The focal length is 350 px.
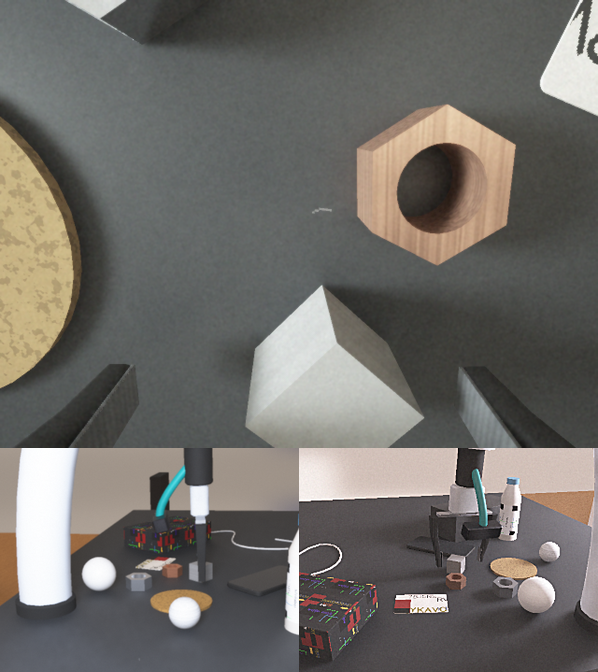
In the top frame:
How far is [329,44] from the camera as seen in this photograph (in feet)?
0.282

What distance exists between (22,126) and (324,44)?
0.079 meters

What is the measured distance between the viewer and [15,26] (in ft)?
0.269

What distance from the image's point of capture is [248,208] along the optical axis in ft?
0.314

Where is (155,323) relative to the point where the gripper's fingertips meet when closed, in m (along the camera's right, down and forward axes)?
(-0.042, -0.013, 0.012)

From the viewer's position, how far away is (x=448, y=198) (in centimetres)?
9.6

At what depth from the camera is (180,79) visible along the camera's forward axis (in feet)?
0.284

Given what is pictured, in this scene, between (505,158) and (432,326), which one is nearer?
(505,158)

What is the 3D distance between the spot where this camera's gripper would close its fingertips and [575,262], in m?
0.090

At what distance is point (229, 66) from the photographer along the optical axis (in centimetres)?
8.6

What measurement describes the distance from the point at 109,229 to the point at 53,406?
2.45 inches

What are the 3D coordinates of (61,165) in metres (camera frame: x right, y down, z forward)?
(-0.062, -0.015, 0.090)

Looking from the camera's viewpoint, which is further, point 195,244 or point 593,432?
point 593,432

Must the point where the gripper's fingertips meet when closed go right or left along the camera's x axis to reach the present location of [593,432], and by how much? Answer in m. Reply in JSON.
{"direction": "right", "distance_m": 0.104}

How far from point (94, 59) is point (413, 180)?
0.087 metres

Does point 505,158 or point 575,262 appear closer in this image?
point 505,158

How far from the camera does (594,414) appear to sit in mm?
119

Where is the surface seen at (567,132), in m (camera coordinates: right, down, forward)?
(0.073, -0.025, 0.094)

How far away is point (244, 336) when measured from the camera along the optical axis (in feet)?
0.347

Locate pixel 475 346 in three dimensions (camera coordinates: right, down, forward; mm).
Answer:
(56, 39, 110)

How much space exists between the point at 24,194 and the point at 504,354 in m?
0.146

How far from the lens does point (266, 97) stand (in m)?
0.088

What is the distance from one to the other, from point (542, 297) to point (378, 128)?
73 millimetres
